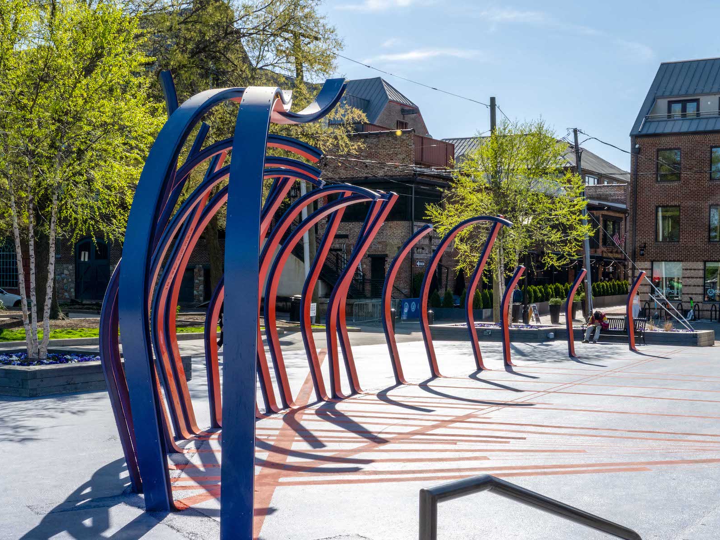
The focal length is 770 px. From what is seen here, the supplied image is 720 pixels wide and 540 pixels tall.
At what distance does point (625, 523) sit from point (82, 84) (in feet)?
33.7

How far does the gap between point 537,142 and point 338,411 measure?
16.7 metres

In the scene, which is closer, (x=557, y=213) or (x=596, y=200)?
(x=557, y=213)

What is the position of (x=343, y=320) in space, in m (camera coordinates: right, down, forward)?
(-0.27, 0.80, 12.26)

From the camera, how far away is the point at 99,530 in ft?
18.0

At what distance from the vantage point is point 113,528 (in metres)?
5.55

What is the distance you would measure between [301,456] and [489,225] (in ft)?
68.9

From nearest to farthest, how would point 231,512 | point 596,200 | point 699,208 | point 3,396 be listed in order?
point 231,512, point 3,396, point 699,208, point 596,200

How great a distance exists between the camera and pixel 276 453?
7.96 meters

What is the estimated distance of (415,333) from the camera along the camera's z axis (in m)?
25.8

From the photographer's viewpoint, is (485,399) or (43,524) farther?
(485,399)

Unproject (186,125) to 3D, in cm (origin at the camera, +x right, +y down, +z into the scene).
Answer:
(-142, -118, 628)

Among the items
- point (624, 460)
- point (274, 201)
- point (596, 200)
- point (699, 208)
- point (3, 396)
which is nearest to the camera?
point (624, 460)

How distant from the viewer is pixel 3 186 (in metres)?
15.1

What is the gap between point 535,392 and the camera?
12.1 m

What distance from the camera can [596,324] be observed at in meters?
21.7

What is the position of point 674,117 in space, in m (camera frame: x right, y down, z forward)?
(14.68, -7.13, 35.94)

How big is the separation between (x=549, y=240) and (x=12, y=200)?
17.0 meters

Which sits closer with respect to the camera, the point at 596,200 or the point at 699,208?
the point at 699,208

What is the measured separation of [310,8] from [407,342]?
1060 cm

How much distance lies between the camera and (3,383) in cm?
1148

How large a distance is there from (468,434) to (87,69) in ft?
31.0

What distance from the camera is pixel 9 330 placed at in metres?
18.2
